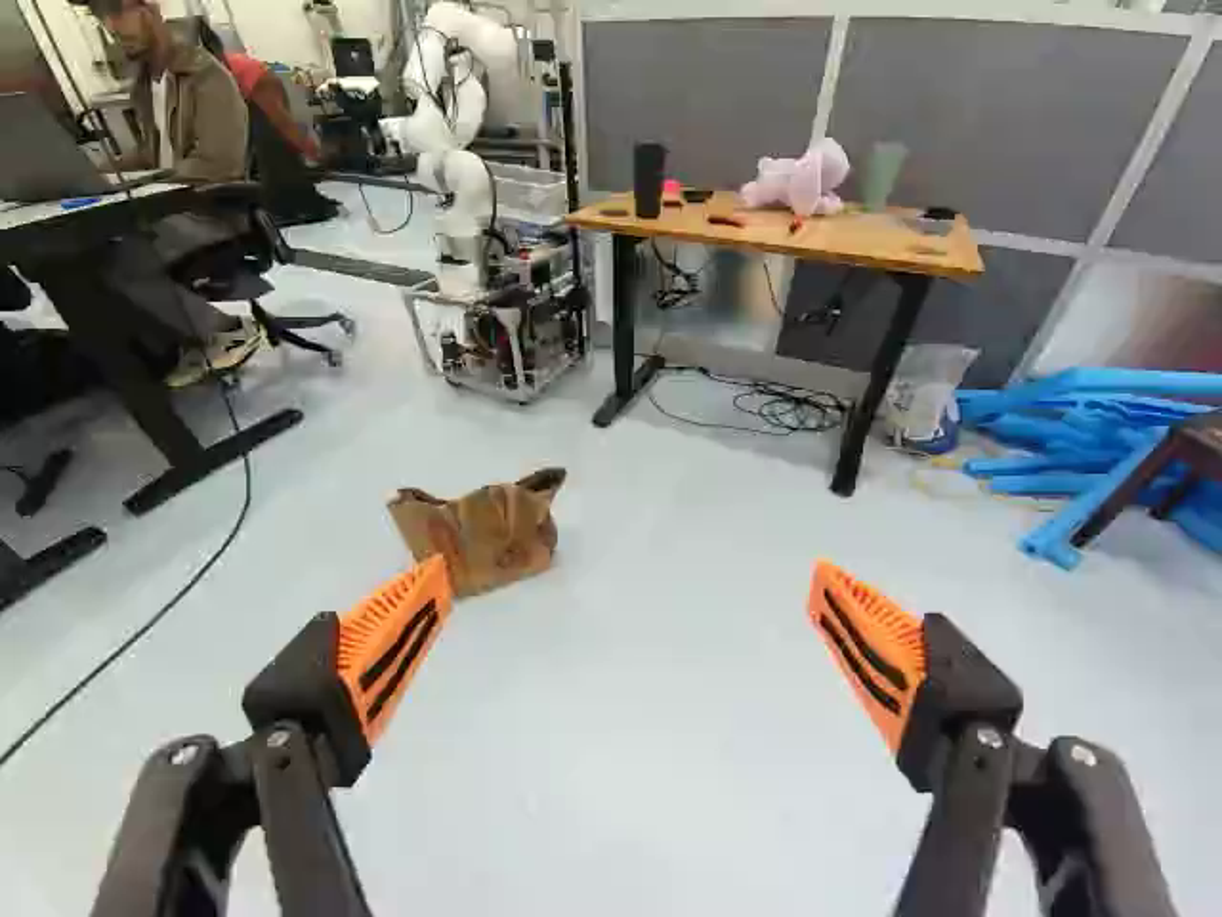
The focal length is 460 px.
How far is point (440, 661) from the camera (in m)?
1.030
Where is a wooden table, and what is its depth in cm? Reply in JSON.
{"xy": [831, 234], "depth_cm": 122.9}
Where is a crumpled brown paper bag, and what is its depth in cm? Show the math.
Location: (489, 532)
Edges: (407, 547), (554, 526)
Apparent size = √((554 − 407)² + (547 − 526)²) = 148 px
Actual size ≈ 34.7 cm
Distance from the camera = focal length × actual size ÷ apparent size = 460 × 34.7 ÷ 148 = 107.9 cm
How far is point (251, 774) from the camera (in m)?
0.101
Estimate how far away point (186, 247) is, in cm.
153.0
